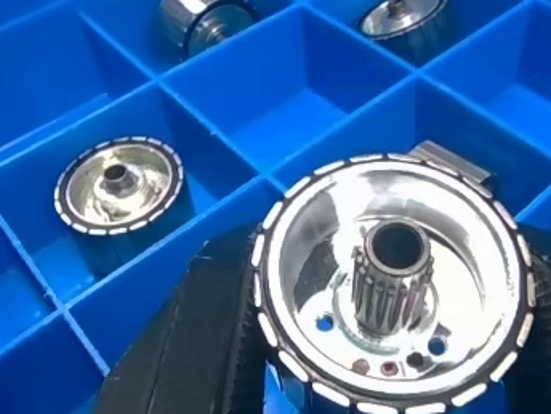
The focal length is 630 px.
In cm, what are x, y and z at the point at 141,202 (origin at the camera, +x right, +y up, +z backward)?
(-3.6, 0.1, -17.3)

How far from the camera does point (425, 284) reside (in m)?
0.078

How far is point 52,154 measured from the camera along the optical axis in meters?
0.177

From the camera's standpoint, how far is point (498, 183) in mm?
174

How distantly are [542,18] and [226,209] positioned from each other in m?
0.125

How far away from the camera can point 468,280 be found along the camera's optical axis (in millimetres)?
82

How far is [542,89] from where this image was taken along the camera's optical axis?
21.4 centimetres

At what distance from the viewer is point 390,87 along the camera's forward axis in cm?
19.3

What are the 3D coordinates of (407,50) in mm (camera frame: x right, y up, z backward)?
(45, 54, -213)

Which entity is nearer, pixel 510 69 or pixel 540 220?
pixel 540 220

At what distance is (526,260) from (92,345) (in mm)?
91

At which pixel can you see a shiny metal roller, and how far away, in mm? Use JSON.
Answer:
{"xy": [393, 300], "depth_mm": 77}

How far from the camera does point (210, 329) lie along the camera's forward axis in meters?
0.072

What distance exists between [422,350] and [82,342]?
8.4 centimetres

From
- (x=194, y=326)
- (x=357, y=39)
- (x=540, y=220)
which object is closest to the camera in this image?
(x=194, y=326)

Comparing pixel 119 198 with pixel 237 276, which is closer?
pixel 237 276

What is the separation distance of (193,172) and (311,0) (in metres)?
0.070

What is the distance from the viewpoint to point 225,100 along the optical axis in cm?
20.6
